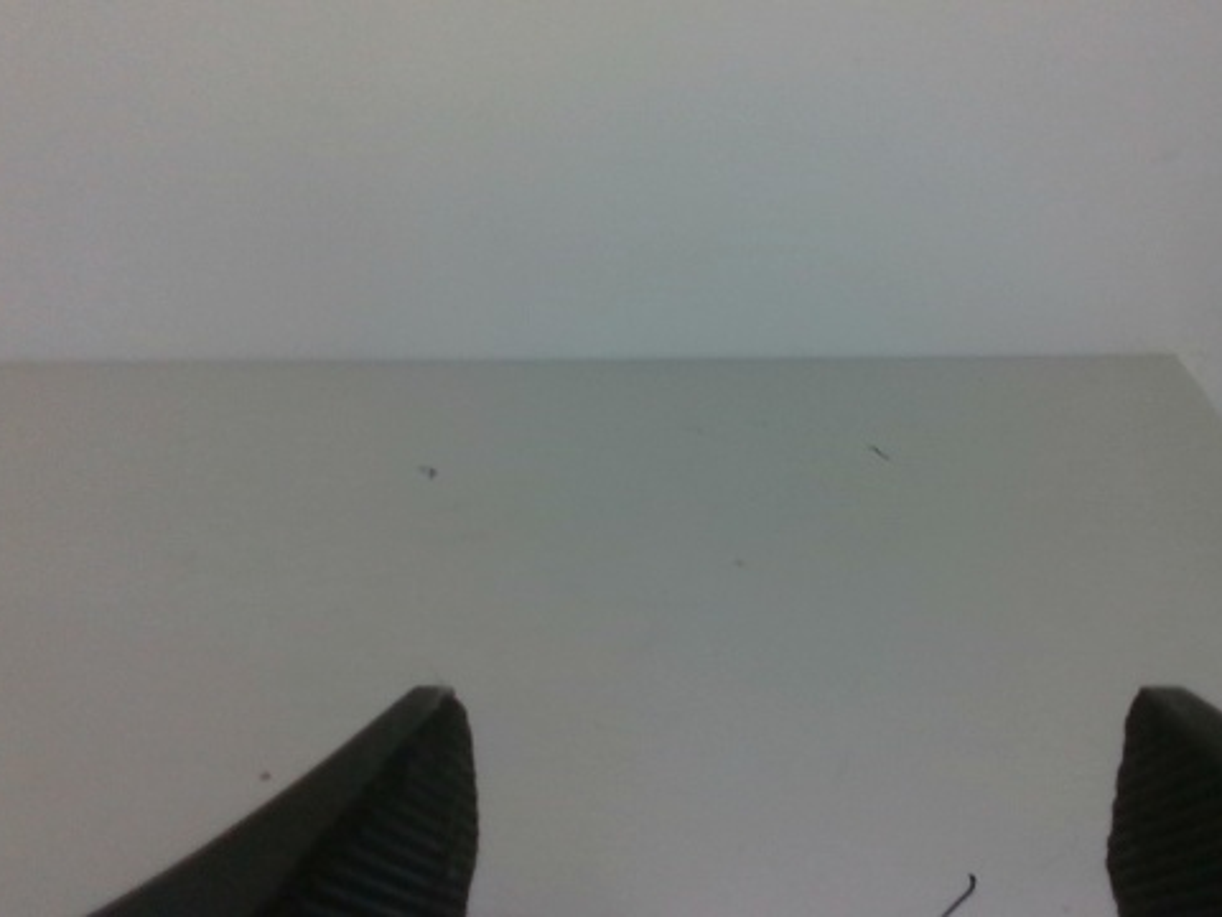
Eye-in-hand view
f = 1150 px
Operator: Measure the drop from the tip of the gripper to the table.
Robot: 17.8 centimeters
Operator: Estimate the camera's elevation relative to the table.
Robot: 26.2 centimeters
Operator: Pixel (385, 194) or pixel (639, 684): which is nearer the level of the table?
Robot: pixel (639, 684)
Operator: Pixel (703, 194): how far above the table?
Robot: 9.0 centimeters
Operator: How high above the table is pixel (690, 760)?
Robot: 0.0 centimeters
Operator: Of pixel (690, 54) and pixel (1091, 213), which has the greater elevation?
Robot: pixel (690, 54)
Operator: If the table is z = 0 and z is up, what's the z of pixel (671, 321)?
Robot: 1.7 centimeters
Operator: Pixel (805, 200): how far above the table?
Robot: 8.7 centimeters
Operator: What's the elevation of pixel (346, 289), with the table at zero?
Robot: 3.4 centimeters
